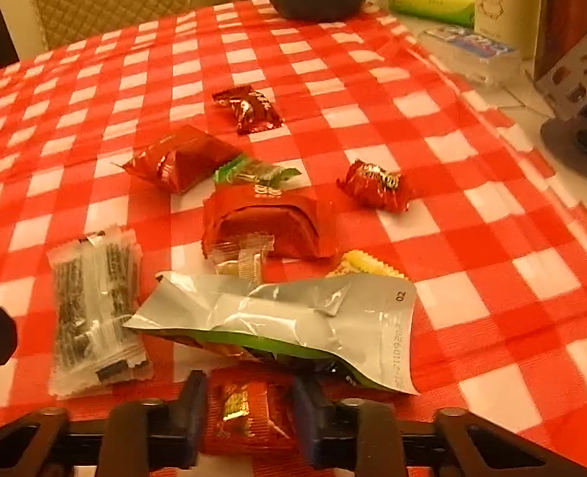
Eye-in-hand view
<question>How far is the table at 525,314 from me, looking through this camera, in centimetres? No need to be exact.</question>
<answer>Maybe 19 centimetres.</answer>
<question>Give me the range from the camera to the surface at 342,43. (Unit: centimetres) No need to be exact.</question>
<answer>The depth is 43 centimetres.</answer>
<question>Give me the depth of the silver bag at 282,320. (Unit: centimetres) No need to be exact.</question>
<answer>The depth is 17 centimetres.</answer>
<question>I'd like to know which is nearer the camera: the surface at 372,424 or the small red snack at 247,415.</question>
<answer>The surface at 372,424 is closer to the camera.</answer>
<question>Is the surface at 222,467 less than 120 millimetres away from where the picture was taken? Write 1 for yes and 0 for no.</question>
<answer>0</answer>
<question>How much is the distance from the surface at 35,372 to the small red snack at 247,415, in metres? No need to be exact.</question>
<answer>They're about 0.11 metres apart.</answer>
